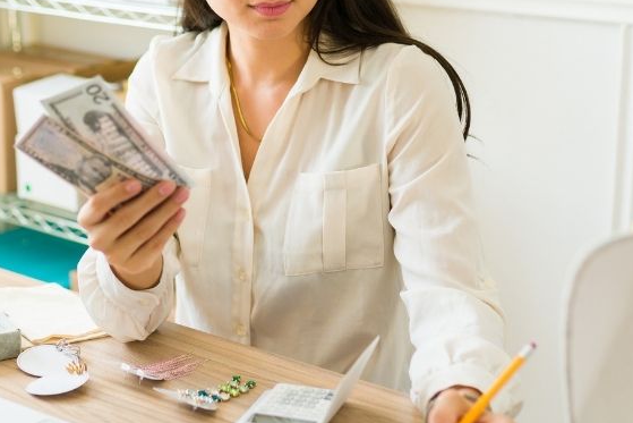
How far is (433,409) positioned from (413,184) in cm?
40

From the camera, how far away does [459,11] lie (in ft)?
8.48

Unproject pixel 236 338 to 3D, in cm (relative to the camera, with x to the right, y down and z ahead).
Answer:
(-11, 18, 173)

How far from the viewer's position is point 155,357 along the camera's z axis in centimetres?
145

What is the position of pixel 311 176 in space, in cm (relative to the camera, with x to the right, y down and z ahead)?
(-1, -5, 165)

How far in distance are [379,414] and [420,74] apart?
1.68ft

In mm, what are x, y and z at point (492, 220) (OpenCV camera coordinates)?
(369, 18, 2662)

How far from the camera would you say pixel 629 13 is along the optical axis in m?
2.39

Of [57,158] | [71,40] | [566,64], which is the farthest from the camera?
[71,40]

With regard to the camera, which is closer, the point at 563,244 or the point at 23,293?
the point at 23,293

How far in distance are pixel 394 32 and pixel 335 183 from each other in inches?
9.9

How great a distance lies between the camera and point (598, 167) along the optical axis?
98.3 inches

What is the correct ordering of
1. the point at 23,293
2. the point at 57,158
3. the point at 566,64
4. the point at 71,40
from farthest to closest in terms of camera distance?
the point at 71,40
the point at 566,64
the point at 23,293
the point at 57,158

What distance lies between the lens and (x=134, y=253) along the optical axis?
54.9 inches

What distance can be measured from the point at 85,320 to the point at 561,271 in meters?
1.31

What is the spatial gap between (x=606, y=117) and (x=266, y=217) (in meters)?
1.01

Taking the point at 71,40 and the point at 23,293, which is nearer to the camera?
the point at 23,293

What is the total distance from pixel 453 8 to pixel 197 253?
110 centimetres

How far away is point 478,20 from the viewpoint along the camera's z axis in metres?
2.57

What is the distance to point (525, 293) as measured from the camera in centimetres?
265

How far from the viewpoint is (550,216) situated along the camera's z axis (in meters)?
2.58

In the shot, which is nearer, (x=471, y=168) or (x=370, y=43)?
(x=370, y=43)

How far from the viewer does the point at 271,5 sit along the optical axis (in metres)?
1.58
